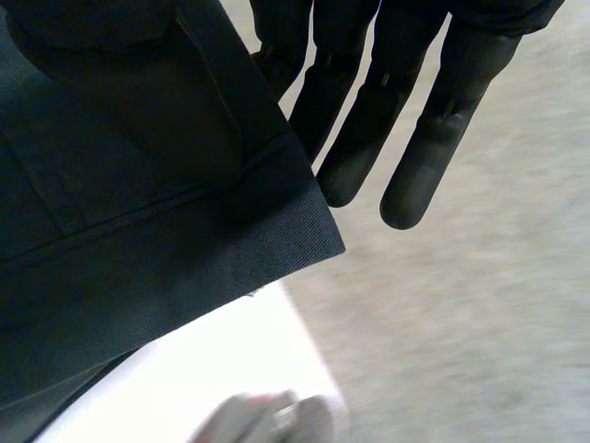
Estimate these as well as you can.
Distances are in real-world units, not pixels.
(1) How far is the spot at pixel (568, 81) located from the spot at pixel (392, 312)?
Solution: 16.5 in
(2) Let me know the depth of the spot at pixel (392, 312).
Solution: 24.4 in
(3) How far does the camera sit from the spot at pixel (568, 81)?
Solution: 19.5 in
(4) Distance between the spot at pixel (508, 135) and the spot at pixel (582, 206) please
Solution: 5.5 in
(5) So how far away from us is the spot at pixel (582, 206) in this picture?
Solution: 20.2 in
